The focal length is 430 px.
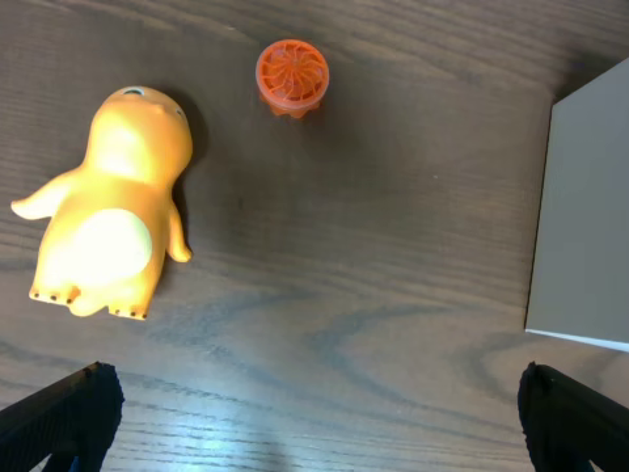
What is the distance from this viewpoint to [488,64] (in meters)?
0.346

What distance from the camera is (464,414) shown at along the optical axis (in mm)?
306

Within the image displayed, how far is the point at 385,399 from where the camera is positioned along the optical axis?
301mm

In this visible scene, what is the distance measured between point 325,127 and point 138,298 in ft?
0.586

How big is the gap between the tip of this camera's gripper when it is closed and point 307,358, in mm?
209

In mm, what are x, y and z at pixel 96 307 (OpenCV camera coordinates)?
(-128, 42, 249)

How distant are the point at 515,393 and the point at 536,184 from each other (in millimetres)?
163

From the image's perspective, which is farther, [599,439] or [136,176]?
[136,176]

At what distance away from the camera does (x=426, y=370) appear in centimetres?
30.7

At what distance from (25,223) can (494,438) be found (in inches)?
14.27

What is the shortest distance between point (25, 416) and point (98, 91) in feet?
0.951

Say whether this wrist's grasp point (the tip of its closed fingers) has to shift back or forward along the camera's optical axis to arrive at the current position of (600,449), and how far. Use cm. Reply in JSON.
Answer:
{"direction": "back", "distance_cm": 2.9}

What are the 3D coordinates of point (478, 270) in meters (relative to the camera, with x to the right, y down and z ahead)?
(0.125, 0.026, 0.322)

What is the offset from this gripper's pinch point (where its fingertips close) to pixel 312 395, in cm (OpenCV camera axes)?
(-0.1, 7.6, 19.9)

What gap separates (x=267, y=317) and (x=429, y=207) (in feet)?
0.477

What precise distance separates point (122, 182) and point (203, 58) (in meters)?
0.129

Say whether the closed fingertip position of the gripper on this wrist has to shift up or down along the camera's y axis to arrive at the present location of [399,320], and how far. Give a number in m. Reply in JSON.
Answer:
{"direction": "down", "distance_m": 0.027}

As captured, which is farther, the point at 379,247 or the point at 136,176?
the point at 379,247

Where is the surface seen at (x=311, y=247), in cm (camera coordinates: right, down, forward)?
(-0.2, 0.8, 30.8)

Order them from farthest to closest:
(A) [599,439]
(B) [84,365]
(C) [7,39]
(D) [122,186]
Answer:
(C) [7,39] > (B) [84,365] > (D) [122,186] > (A) [599,439]

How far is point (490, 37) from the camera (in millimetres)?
350

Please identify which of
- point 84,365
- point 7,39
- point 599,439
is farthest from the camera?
point 7,39

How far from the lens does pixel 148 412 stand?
0.280m

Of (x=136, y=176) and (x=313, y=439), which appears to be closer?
(x=136, y=176)

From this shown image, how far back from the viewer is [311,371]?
0.973 ft

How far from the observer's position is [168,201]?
0.267m

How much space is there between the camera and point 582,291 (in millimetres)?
266
